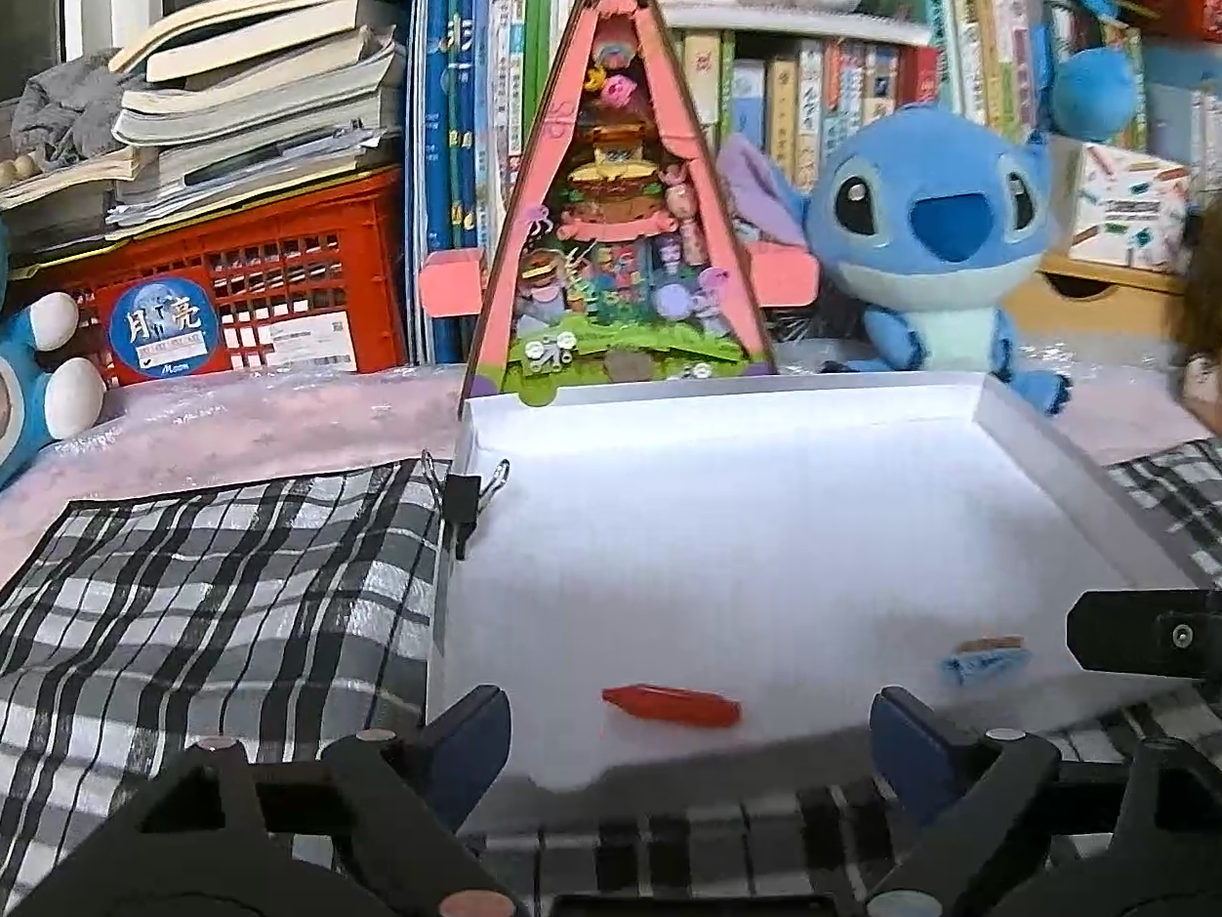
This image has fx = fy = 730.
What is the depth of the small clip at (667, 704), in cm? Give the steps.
True size ≈ 4.7 cm
Endpoints: (602, 695), (742, 716)
Apparent size = sqrt((742 - 602)^2 + (716 - 695)^2) = 142 px
Depth = focal length * true size / apparent size = 730 * 4.7 / 142 = 24.2 cm
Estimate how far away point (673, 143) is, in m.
0.323
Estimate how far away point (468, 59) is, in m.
0.367
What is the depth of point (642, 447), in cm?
37.3
